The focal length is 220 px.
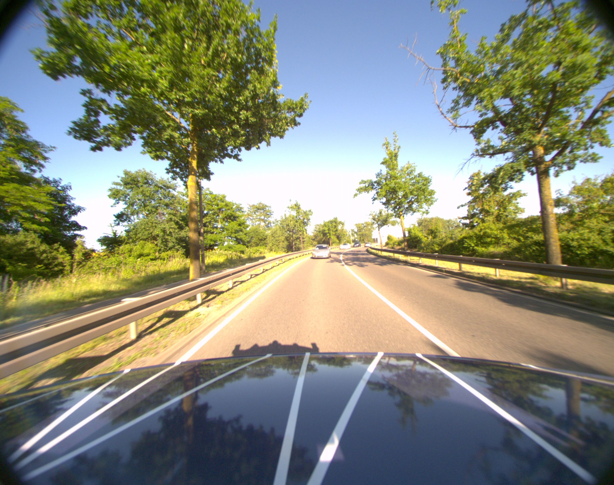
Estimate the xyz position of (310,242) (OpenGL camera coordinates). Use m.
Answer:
(0.68, 0.81, -62.00)

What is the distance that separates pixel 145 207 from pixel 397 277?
24.6m

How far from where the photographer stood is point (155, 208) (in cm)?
2250

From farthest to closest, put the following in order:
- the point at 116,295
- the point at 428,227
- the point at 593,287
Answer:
the point at 428,227 → the point at 116,295 → the point at 593,287

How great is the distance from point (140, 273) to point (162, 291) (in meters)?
7.81

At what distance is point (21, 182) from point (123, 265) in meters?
7.42

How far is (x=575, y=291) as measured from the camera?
5.76m

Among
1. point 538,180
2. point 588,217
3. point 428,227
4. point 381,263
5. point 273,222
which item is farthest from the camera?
point 273,222

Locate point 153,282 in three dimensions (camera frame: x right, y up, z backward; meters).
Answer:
(-7.67, -1.86, -10.72)

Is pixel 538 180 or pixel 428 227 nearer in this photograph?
pixel 538 180

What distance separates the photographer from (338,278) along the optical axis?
392 inches

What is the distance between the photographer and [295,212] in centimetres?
3055

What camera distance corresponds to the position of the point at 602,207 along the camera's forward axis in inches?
399

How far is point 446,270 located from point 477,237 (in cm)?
608

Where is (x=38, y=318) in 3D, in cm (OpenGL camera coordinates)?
(-710, -194, -568)

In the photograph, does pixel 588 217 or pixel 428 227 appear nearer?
pixel 588 217

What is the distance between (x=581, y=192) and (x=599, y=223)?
5.29ft

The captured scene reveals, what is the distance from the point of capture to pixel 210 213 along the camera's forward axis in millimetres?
33276

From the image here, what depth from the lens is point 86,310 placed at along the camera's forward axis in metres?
6.15

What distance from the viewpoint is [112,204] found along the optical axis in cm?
2202

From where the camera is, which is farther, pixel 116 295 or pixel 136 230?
pixel 136 230

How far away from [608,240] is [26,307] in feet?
63.1

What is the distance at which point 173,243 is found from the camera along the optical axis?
71.6ft
